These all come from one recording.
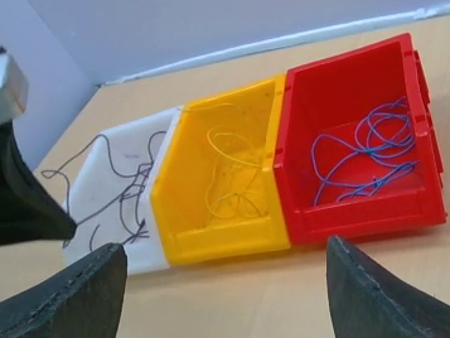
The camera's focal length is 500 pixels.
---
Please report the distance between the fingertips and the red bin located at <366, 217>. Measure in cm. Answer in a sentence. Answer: The red bin located at <366, 217> lies roughly 24.2 centimeters from the fingertips.
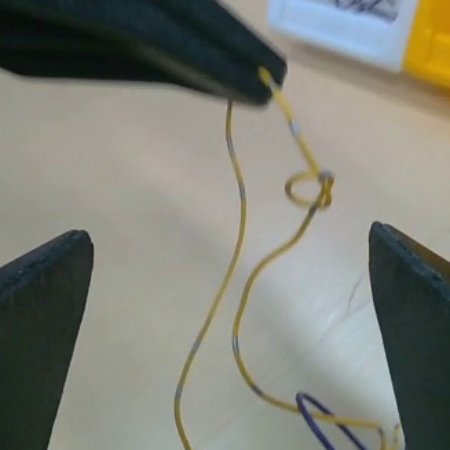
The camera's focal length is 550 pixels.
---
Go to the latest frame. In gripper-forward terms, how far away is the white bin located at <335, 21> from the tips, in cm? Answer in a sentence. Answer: The gripper's remaining advance to be level with the white bin located at <335, 21> is 22.9 centimeters.
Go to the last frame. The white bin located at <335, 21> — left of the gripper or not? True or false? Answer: False
